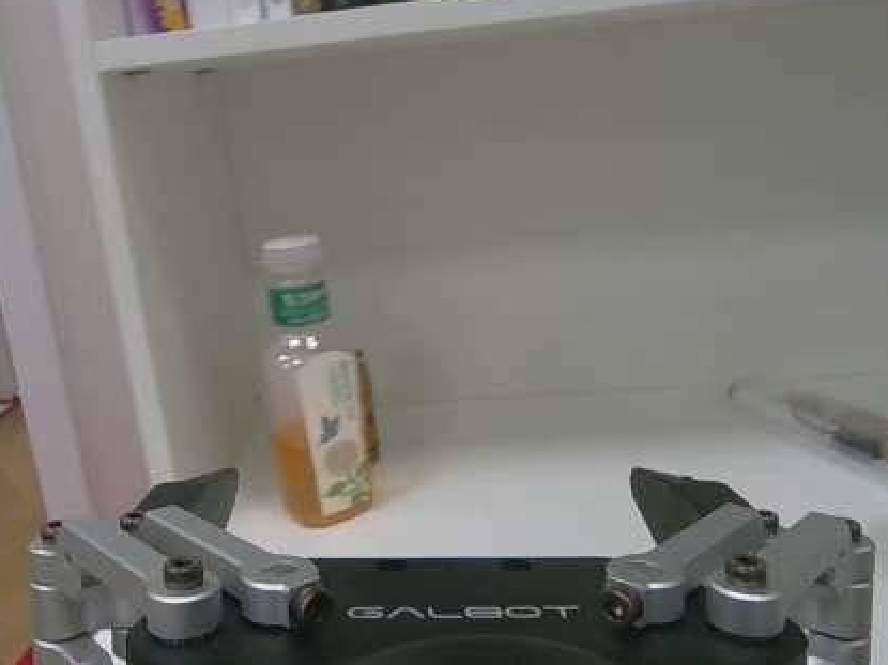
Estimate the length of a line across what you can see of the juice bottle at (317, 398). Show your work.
True span ≈ 20.5 cm
Edges: (294, 235), (335, 523)
Span in pixels = √((335 - 294)² + (523 - 235)²) = 291 px
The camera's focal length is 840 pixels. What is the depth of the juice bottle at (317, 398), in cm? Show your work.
Depth = focal length × true span / span in pixels = 840 × 20.5 / 291 = 59.2 cm
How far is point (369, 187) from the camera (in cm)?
76.0
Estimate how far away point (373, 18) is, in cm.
49.5
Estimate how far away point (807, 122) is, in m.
0.70
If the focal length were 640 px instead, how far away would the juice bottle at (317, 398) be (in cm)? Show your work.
Depth = focal length × true span / span in pixels = 640 × 20.5 / 291 = 45.1 cm
